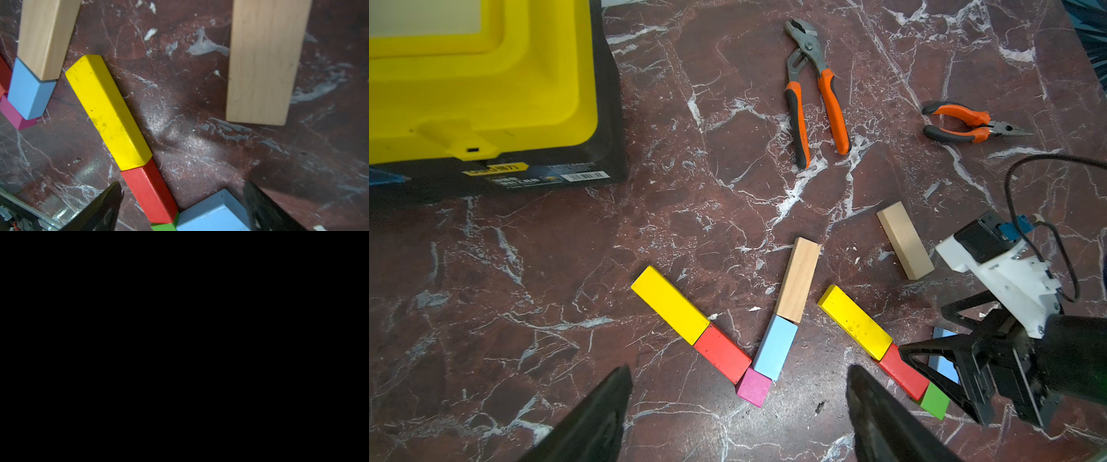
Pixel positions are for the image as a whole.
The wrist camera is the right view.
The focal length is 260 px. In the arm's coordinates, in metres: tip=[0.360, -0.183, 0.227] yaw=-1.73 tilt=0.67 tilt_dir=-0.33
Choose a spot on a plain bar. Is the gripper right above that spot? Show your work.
Plain bar: at (904, 245)
Where the gripper would land: (712, 312)
Gap right in the image ~ 0.237 m
Gap up in the image ~ 0.075 m
Image right, in the arm's axes = (cos(yaw), sin(yaw)) = (cos(-1.73), sin(-1.73)) = (-0.159, -0.987)
Image up, in the arm's axes = (-sin(yaw), cos(yaw)) = (0.987, -0.159)
Move = gap right * image right + gap up * image up = 0.237 * (-0.159, -0.987) + 0.075 * (0.987, -0.159) = (0.036, -0.246) m
New position = tip + move = (0.360, -0.183) + (0.036, -0.246) = (0.396, -0.429) m
Distance to move = sqrt(0.036**2 + (-0.246)**2) = 0.249 m
Lined up (within 0.02 m)? 0.249 >= 0.02, so no
